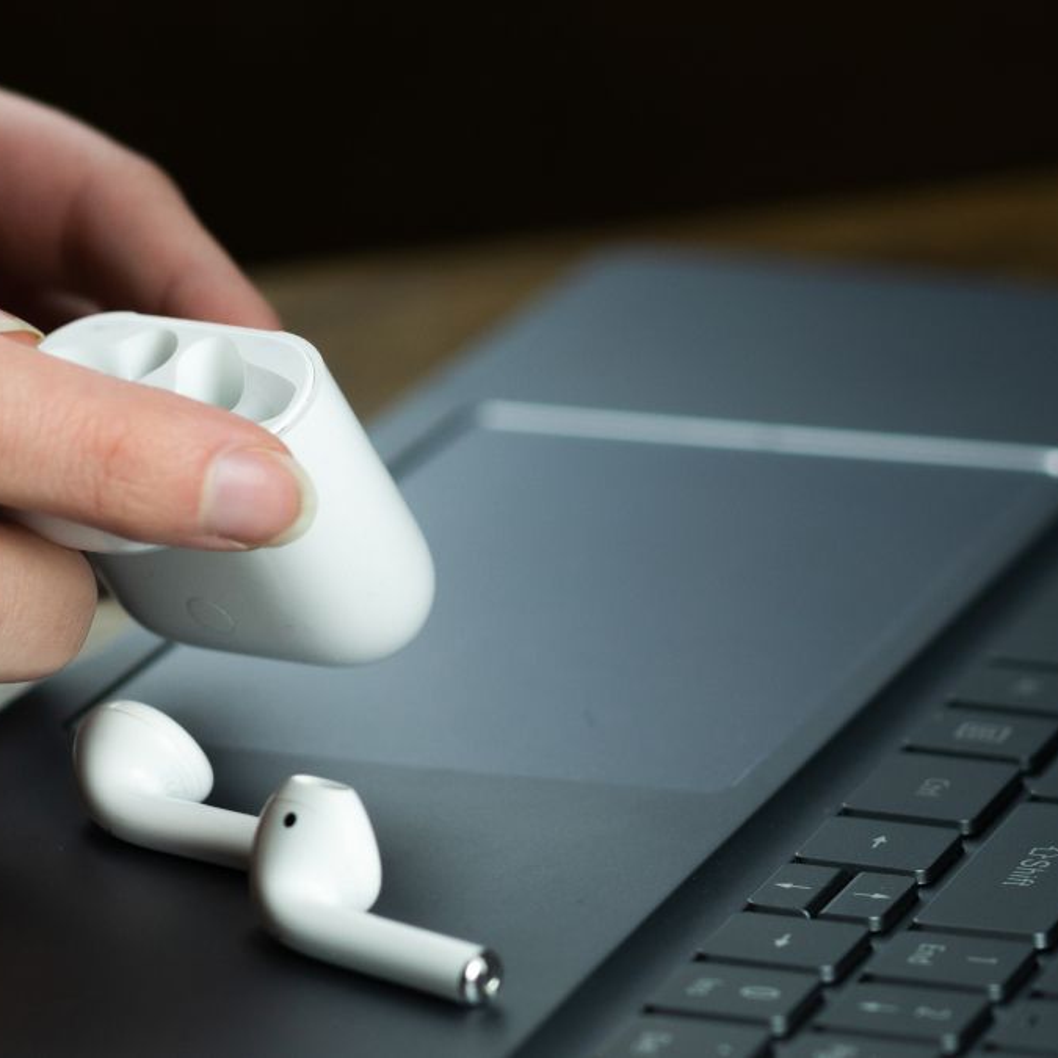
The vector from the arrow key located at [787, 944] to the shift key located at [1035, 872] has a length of 3.9 cm.
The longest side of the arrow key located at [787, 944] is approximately 2.0 cm.
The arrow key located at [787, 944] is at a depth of 46.2 cm.
